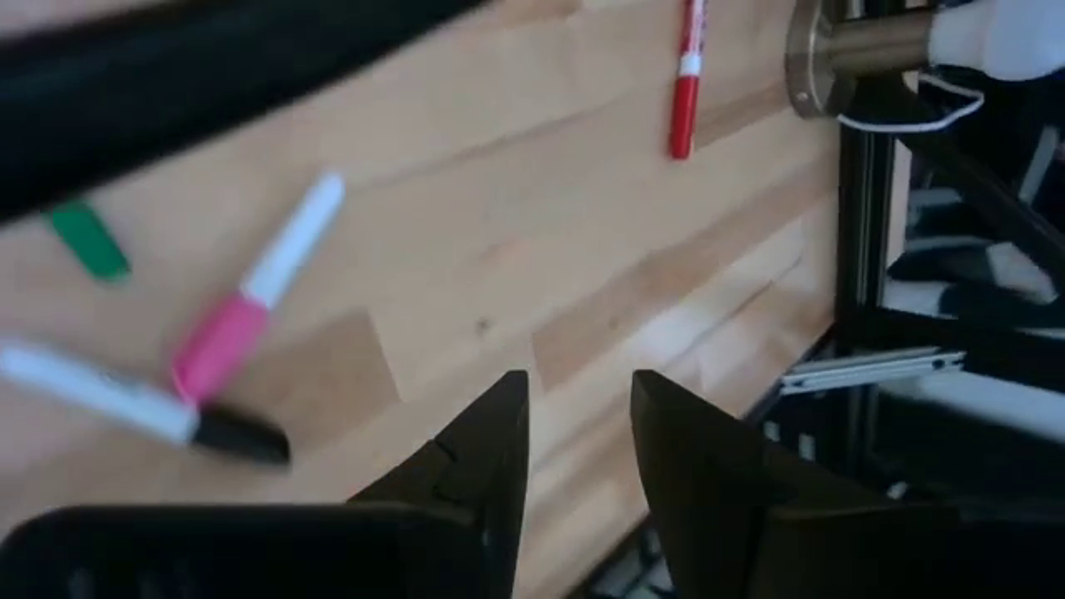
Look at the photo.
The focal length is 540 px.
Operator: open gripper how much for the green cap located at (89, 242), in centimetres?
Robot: 1.1 centimetres
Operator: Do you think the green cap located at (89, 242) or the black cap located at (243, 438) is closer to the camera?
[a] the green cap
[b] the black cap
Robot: a
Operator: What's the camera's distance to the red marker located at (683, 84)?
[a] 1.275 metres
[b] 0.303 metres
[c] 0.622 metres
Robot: b
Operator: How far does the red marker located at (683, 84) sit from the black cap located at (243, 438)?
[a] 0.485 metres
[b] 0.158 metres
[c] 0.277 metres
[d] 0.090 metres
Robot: c
